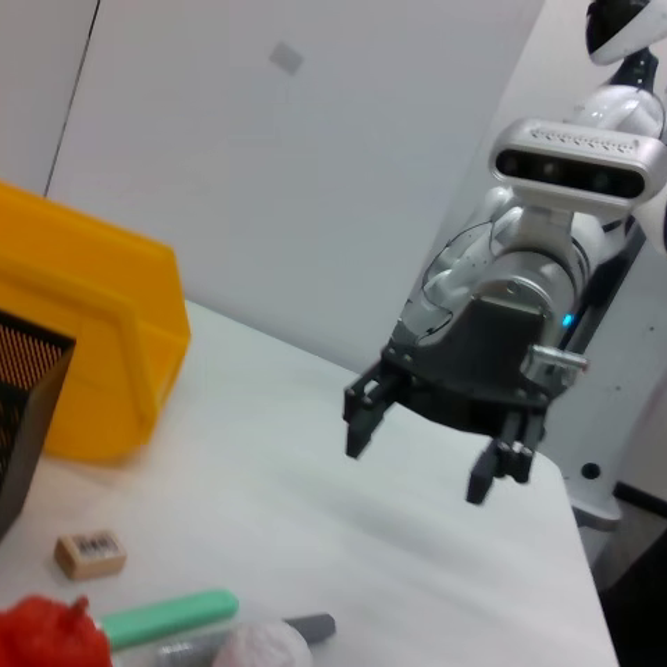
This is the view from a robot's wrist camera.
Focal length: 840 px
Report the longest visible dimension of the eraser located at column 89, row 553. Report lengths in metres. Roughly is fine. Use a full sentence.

Tip to tip, the eraser located at column 89, row 553 measures about 0.04 metres.

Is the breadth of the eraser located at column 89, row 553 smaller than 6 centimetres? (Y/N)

Y

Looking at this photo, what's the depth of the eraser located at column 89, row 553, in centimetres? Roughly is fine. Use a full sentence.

In camera coordinates, the eraser located at column 89, row 553 has a depth of 44 centimetres.

